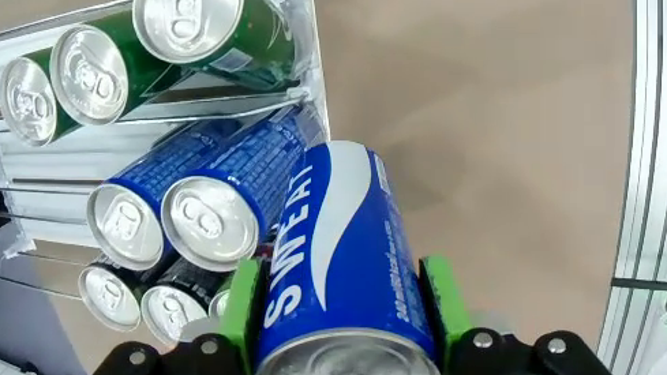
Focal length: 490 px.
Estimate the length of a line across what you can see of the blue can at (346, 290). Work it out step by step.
Real span ≈ 4.2 cm
Opposite edges: (268, 290), (419, 290)
Span in the image = 419 - 268 = 151 px
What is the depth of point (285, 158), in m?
0.276
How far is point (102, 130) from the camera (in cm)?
38.9
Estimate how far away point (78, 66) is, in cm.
21.8
